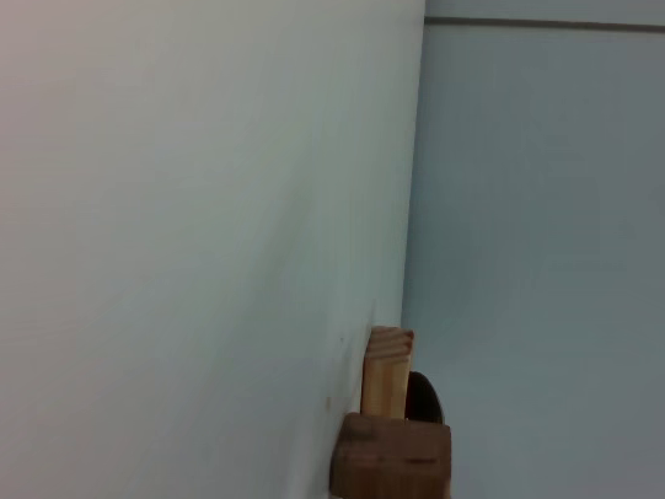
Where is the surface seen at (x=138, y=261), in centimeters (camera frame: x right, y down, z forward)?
(-1.6, 0.1, 6.2)

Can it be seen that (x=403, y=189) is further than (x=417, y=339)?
No

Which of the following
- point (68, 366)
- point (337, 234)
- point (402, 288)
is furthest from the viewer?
point (402, 288)

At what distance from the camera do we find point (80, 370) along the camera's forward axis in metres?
0.053

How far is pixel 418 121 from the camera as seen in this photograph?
0.447 metres

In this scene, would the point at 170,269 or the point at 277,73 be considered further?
the point at 277,73

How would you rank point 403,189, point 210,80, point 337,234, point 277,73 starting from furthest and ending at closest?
point 403,189 > point 337,234 > point 277,73 > point 210,80

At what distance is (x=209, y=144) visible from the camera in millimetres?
77

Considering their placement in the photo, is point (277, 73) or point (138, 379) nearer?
point (138, 379)

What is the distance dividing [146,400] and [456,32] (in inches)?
15.32

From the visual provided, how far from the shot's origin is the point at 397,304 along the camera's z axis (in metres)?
0.446

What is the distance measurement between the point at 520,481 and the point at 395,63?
375 mm

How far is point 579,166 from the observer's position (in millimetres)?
439

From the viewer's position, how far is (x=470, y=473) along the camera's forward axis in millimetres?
554

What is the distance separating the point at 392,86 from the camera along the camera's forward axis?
27.5cm

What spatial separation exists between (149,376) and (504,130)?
1.309 feet

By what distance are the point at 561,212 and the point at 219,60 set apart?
40.3 cm

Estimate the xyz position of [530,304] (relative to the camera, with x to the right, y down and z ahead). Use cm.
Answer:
(12.5, 3.5, 48.2)

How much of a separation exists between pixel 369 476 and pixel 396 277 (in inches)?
8.94

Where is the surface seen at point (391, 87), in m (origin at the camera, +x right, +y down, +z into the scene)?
(0.021, -0.058, 0.270)

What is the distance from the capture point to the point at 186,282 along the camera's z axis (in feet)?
0.241

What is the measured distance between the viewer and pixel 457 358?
51.2 centimetres

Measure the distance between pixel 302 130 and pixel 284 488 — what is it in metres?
0.063
